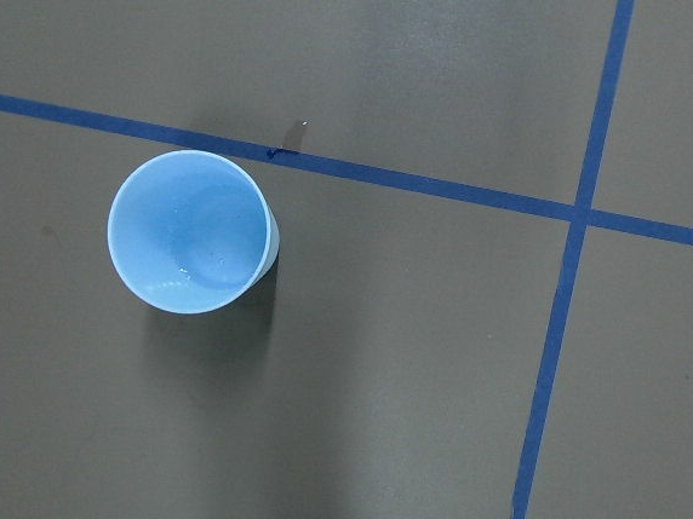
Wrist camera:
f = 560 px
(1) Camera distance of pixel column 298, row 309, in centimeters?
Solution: 34.4 centimeters or so.
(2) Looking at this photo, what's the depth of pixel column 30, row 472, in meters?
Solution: That's 0.353 meters.
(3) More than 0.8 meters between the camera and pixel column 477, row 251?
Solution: no
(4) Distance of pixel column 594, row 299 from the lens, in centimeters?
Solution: 33.4 centimeters from the camera.
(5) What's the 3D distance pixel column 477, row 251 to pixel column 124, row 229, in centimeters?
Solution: It's about 19.8 centimeters.
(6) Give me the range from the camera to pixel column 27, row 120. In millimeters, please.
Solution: Depth: 352 millimeters.
